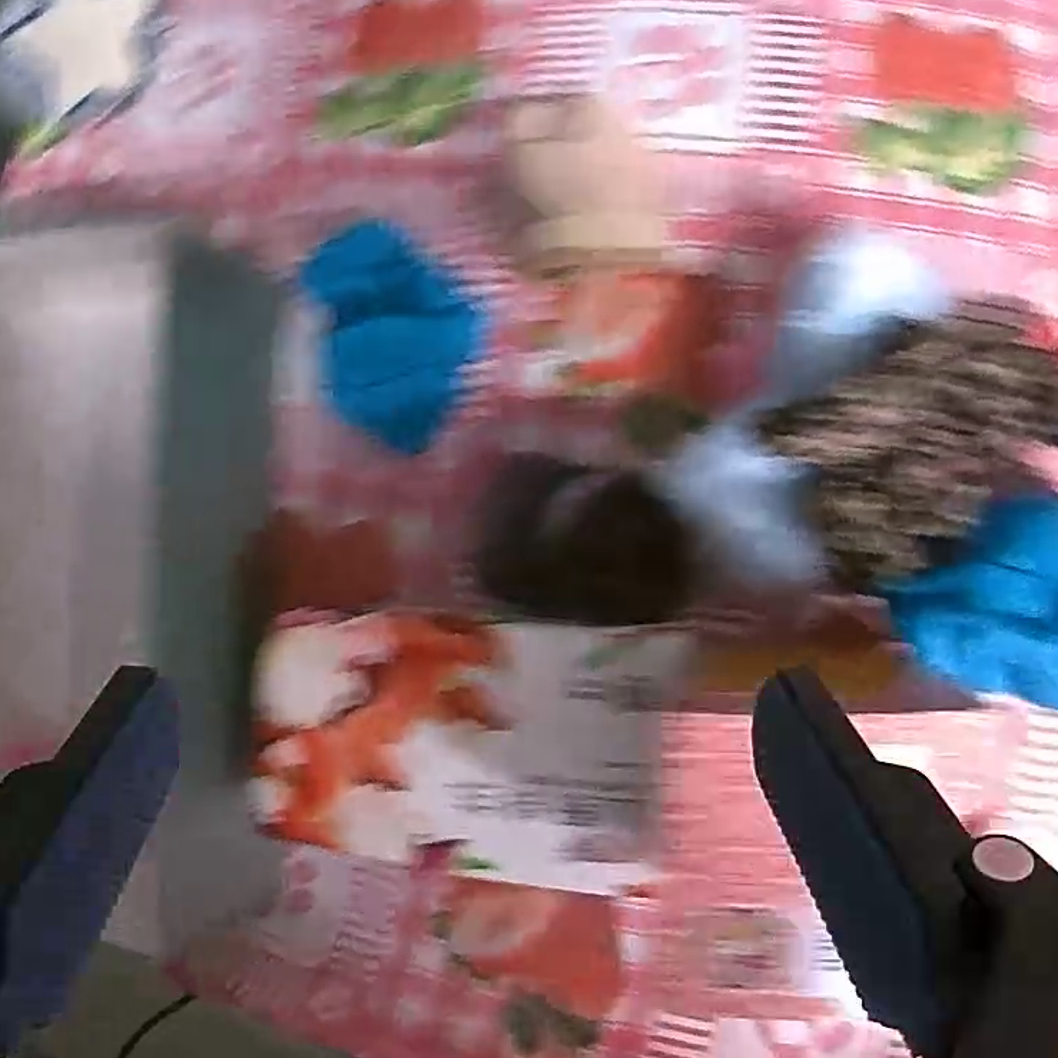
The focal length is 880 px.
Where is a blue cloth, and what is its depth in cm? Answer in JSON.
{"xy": [403, 325], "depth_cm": 31.8}
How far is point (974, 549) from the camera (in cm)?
24.4
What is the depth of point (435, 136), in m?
0.38
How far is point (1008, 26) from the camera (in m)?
0.31
